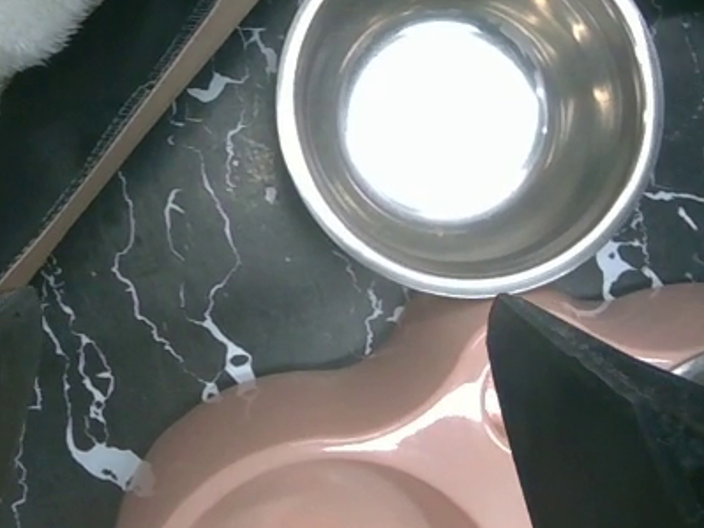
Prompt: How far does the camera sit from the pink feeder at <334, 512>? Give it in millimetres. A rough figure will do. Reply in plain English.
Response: The picture puts the pink feeder at <334, 512> at a depth of 305 millimetres.

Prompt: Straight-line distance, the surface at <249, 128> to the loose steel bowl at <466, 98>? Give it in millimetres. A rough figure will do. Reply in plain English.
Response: Between the surface at <249, 128> and the loose steel bowl at <466, 98>, the distance is 87 millimetres.

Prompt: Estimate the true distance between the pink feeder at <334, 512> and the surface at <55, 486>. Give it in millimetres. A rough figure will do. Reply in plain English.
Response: The direct distance between the pink feeder at <334, 512> and the surface at <55, 486> works out to 109 millimetres.

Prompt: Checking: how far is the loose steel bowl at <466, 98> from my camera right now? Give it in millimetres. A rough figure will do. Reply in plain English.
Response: From where the picture was taken, the loose steel bowl at <466, 98> is about 307 millimetres away.

